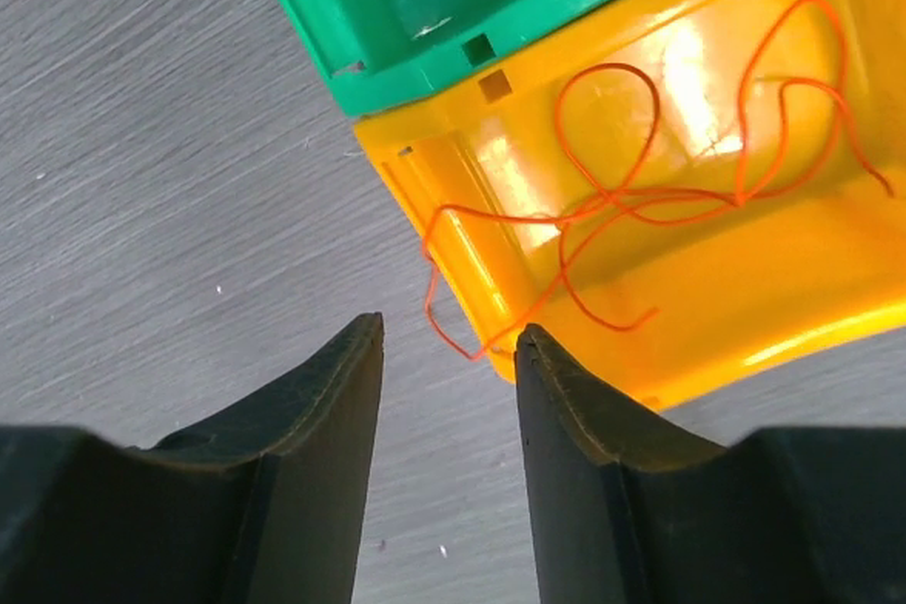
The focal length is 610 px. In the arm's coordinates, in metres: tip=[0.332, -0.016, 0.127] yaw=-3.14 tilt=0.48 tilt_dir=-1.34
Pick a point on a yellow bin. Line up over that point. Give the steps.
Yellow bin: pixel (834, 261)
Where the gripper would land: (473, 230)
Offset right in the image ≈ 0.128 m
Offset up in the image ≈ -0.007 m
Image right, in the arm's axes = (cos(yaw), sin(yaw)) = (cos(-3.14), sin(-3.14)) = (-1.000, -0.002)
Image up, in the arm's axes = (-sin(yaw), cos(yaw)) = (0.002, -1.000)
Move = offset right * image right + offset up * image up = 0.128 * (-1.000, -0.002) + (-0.007) * (0.002, -1.000) = (-0.128, 0.007) m
Target = tip + move = (0.332, -0.016) + (-0.128, 0.007) = (0.204, -0.009) m
Distance to move = sqrt((-0.128)^2 + 0.007^2) = 0.128 m
Lined up already (within 0.02 m)? 0.128 >= 0.02, so no
